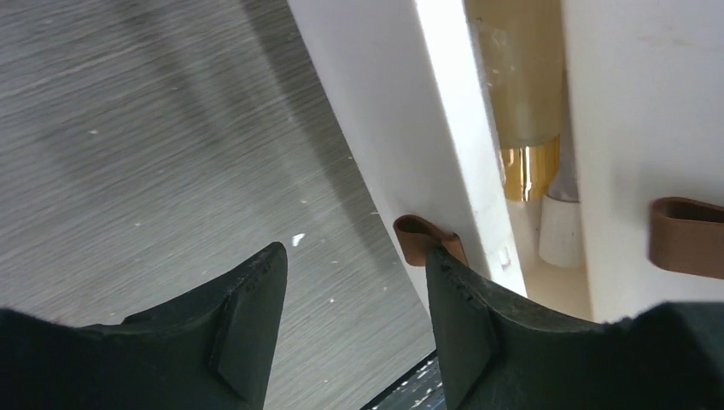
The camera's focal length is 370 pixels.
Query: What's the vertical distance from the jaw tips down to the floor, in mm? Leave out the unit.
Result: 106
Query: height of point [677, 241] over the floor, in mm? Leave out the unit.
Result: 185
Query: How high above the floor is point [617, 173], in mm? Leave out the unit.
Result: 164
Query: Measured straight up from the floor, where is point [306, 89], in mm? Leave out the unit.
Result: 0
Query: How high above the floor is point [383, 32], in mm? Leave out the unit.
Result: 135
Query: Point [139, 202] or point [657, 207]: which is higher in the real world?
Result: point [657, 207]
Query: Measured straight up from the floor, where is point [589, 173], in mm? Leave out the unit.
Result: 156
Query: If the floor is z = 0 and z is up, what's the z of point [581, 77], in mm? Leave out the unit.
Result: 154
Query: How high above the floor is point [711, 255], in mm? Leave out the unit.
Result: 192
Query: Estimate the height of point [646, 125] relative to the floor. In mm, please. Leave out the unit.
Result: 171
